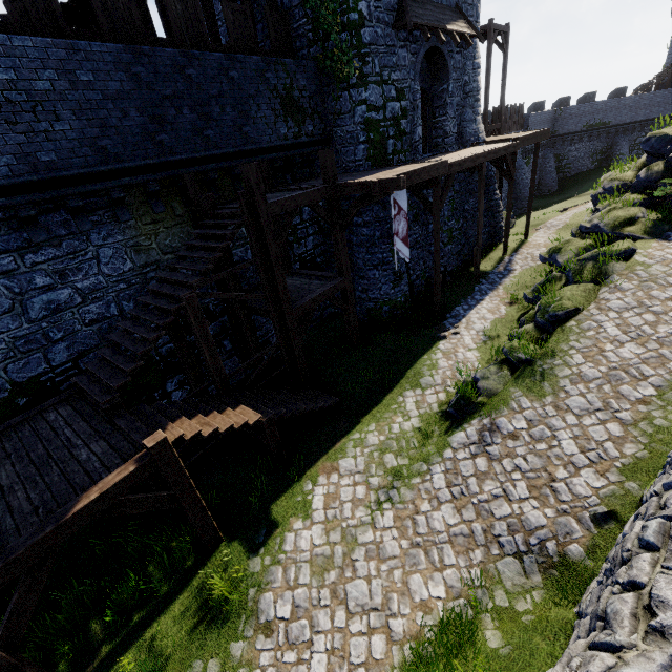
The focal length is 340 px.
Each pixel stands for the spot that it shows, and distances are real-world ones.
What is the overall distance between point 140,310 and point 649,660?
9.79 meters

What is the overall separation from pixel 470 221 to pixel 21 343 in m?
20.0

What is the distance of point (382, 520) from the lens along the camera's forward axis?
7172mm

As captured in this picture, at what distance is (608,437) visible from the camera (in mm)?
7043

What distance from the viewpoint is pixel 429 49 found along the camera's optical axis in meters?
14.8

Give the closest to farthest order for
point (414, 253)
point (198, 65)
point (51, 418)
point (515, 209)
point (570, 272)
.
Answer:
point (51, 418), point (198, 65), point (570, 272), point (414, 253), point (515, 209)

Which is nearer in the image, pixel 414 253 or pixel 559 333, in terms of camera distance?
pixel 559 333

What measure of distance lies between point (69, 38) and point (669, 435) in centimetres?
1590

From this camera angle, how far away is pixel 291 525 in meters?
7.33

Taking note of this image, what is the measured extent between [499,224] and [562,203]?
61.0ft

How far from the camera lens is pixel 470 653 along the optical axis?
492 cm

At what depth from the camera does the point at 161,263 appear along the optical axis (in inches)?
408

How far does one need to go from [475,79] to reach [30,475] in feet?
75.2

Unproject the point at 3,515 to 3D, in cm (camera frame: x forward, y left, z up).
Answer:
(511, 506, -272)

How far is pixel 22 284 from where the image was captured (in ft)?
26.2

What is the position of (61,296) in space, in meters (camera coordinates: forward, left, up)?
(8.62, 7.05, 1.01)

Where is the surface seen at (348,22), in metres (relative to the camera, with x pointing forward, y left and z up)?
(11.59, -0.42, 10.81)

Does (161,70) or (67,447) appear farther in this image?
(161,70)

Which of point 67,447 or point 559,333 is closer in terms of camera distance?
point 67,447

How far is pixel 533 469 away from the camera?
706 centimetres

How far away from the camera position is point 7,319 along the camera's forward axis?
793 cm

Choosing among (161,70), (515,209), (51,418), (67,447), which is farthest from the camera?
(515,209)

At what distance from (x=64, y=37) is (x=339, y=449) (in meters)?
12.2
